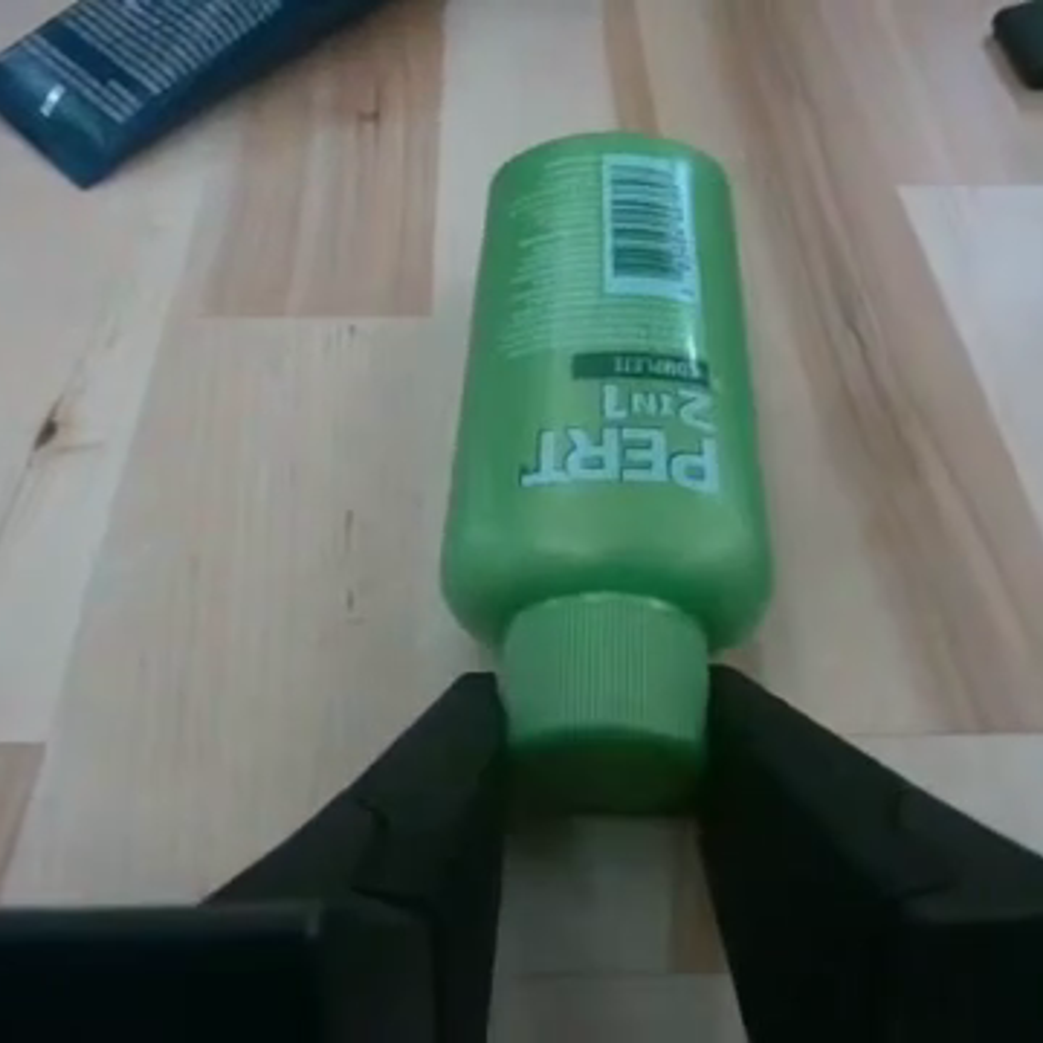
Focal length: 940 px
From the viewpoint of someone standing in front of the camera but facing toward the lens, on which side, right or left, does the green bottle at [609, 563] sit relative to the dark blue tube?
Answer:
left
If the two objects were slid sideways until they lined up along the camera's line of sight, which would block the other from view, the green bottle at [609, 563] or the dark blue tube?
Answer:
the green bottle
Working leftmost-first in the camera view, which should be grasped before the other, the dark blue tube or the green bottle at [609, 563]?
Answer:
the dark blue tube
